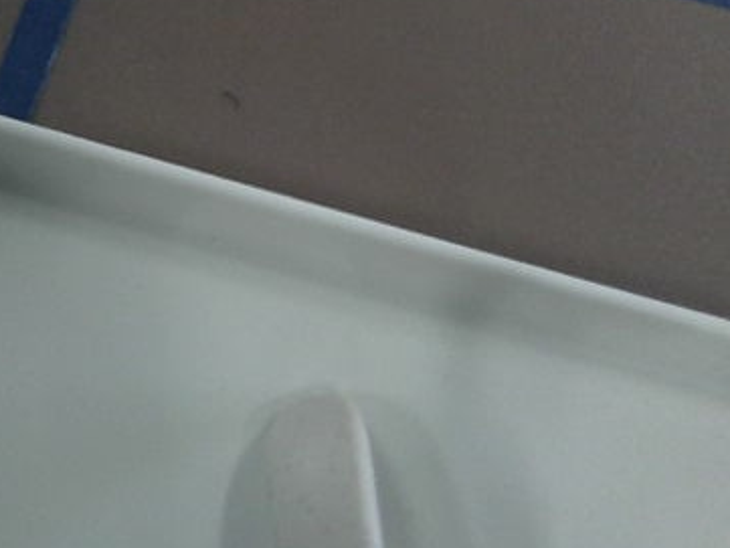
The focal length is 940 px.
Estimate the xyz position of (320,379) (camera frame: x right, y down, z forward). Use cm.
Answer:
(-0.8, 1.9, 17.2)

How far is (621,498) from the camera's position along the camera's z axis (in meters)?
0.174

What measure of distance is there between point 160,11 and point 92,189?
0.132 feet

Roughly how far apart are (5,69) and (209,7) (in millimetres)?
42

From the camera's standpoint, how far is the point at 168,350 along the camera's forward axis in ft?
0.555

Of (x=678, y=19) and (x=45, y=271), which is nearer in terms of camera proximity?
(x=45, y=271)

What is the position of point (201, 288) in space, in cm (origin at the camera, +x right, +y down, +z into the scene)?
(-3.0, 0.3, 17.2)

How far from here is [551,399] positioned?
0.175 metres

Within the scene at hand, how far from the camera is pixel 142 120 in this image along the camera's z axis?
178 millimetres

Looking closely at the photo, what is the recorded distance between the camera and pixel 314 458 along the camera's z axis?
0.554 ft

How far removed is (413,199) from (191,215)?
0.140 feet

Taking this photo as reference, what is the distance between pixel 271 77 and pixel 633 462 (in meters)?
0.098

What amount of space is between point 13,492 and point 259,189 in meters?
0.070

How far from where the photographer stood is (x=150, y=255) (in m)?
0.172

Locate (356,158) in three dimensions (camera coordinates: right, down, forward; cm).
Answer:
(-0.2, -2.2, 18.2)

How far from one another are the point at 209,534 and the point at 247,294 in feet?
0.139

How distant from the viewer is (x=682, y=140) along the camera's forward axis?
0.622 ft

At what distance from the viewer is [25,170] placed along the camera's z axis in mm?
169

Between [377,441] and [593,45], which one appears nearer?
[377,441]

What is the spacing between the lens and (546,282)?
6.92 inches

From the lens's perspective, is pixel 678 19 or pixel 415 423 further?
pixel 678 19
